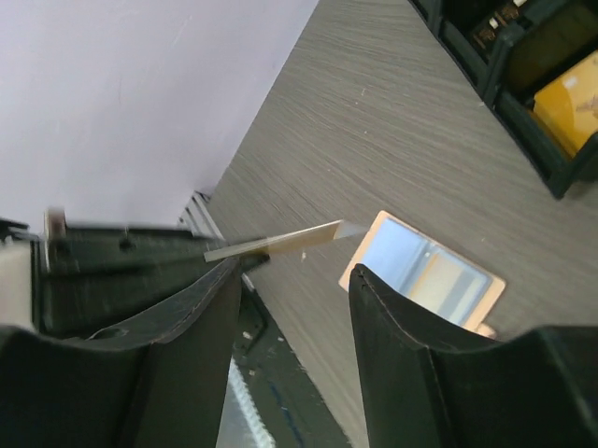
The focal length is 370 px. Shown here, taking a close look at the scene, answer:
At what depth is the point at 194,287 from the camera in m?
0.11

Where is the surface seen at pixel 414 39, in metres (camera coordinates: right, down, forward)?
(0.146, -0.235, 0.464)

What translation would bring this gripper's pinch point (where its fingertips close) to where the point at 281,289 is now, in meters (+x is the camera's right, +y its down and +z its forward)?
(-0.024, 0.077, 0.377)

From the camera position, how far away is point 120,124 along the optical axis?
2.197ft

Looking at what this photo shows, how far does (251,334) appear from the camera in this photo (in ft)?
1.75

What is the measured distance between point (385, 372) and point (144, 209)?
78.3 cm

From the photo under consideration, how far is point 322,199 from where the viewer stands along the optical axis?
1.679ft

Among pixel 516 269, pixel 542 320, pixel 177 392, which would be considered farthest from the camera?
pixel 516 269

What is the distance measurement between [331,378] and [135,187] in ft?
1.82

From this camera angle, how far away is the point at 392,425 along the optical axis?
8.0 cm

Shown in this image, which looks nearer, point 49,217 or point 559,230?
point 49,217

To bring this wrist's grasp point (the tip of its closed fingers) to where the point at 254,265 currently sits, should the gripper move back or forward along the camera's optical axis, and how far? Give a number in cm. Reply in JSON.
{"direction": "forward", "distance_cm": 7.2}

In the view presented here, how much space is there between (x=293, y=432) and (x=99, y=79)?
62.6 centimetres

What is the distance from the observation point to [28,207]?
0.68 metres

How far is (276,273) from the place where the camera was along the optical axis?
544 mm

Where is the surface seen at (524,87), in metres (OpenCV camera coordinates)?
(0.203, -0.123, 0.327)

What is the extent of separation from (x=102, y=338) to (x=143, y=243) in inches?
6.21

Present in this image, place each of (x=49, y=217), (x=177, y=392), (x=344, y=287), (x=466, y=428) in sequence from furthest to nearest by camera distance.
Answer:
(x=344, y=287)
(x=49, y=217)
(x=177, y=392)
(x=466, y=428)

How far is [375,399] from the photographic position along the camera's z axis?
9.7cm

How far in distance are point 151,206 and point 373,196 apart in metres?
0.53

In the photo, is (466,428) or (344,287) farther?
(344,287)

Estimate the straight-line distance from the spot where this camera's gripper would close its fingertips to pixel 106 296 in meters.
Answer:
0.12

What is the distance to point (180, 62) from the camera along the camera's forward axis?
658 mm

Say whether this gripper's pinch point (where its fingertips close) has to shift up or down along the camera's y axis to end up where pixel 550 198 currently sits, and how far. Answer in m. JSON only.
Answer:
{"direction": "up", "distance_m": 0.039}

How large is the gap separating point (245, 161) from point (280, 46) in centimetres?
24.3

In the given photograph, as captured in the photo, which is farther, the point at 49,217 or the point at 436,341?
the point at 49,217

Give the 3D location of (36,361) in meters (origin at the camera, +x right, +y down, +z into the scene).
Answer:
(-0.029, 0.015, 0.039)
